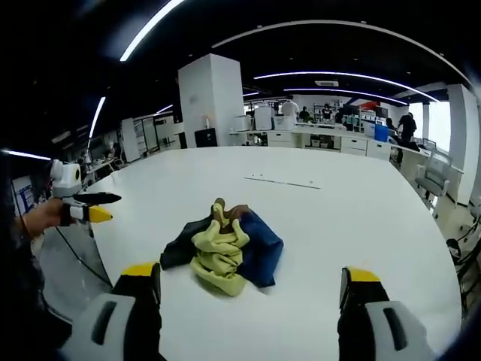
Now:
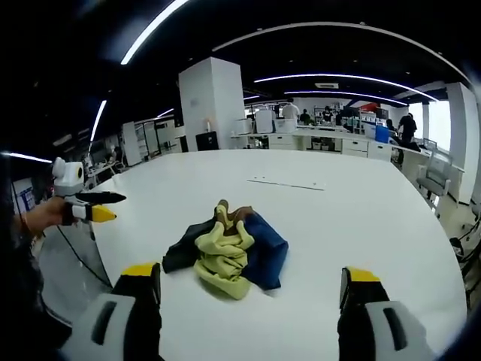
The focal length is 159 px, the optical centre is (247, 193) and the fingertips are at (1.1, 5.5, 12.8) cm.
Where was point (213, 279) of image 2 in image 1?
[209, 276]
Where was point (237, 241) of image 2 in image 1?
[232, 239]
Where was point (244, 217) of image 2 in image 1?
[240, 215]
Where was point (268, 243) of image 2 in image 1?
[263, 241]
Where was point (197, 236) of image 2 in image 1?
[194, 234]
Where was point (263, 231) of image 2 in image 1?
[259, 229]
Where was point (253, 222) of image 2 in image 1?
[249, 220]
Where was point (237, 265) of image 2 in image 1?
[233, 262]
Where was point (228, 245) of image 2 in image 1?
[224, 243]
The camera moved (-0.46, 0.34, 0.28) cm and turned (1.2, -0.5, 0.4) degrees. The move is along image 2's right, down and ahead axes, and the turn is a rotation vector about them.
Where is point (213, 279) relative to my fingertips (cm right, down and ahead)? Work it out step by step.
Same point in image 1: (209, 276)
Lens distortion: too large to triangulate
Estimated depth ≈ 20.8 cm
Right of the camera ≈ -5.0 cm
Down from the camera ≈ 12.8 cm
Offset = (right, down, depth) − fingertips = (-5.0, 12.8, 20.8) − (1.1, 5.5, 12.8) = (-6.1, 7.3, 8.0) cm
Between the fingers? no
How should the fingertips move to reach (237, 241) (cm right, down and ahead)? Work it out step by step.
Same point in image 1: (232, 239)
Lens distortion: small
With the camera's turn undone = (232, 239) rotated by (-1.2, 0.5, -0.4) degrees = (234, 243)
Shift in x = 234 − 237 = -3 px, too small to triangulate
Estimated depth ≈ 23.9 cm
Right of the camera ≈ -1.6 cm
Down from the camera ≈ 7.5 cm
Offset = (right, down, depth) − fingertips = (-1.6, 7.5, 23.9) − (1.1, 5.5, 12.8) = (-2.7, 2.0, 11.1) cm
Between the fingers? no
